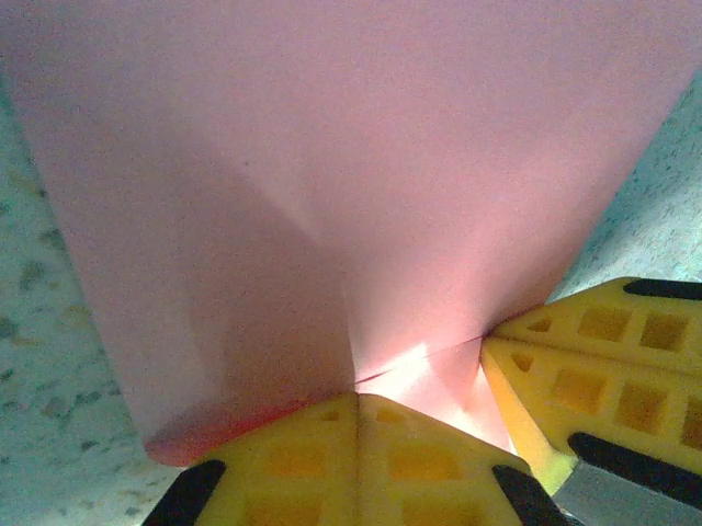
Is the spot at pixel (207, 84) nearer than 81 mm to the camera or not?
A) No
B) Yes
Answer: B) Yes
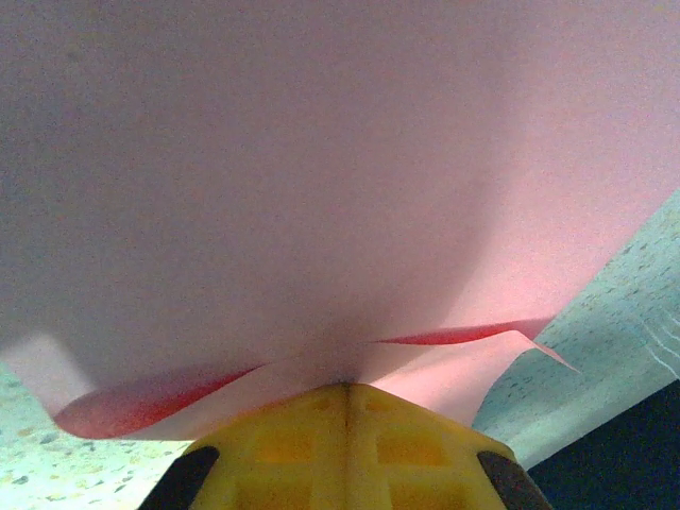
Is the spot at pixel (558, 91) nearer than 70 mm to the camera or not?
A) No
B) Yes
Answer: B) Yes
